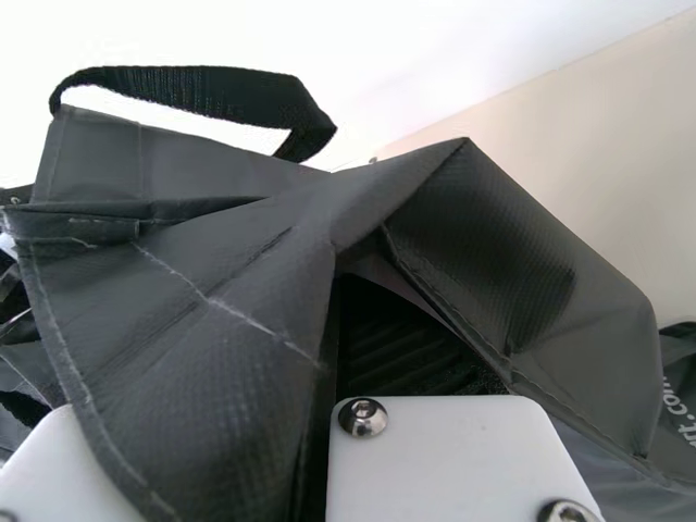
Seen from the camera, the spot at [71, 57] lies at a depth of 50.6 cm.
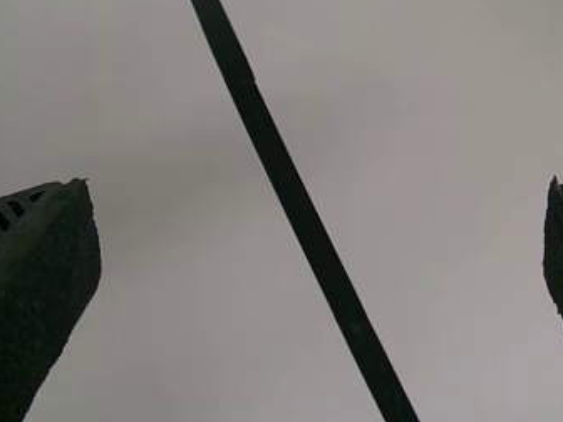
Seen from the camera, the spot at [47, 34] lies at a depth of 46.4 cm.
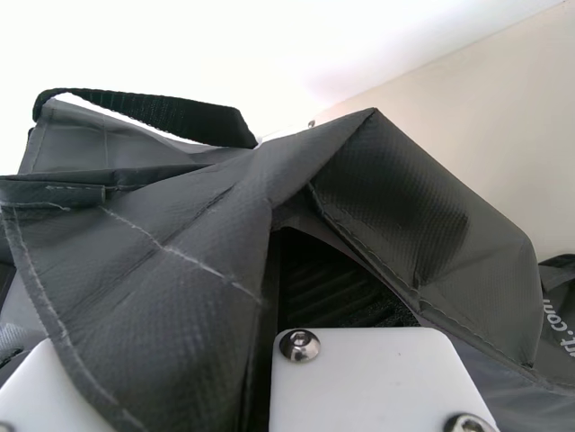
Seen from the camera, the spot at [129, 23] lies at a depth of 45.9 cm.
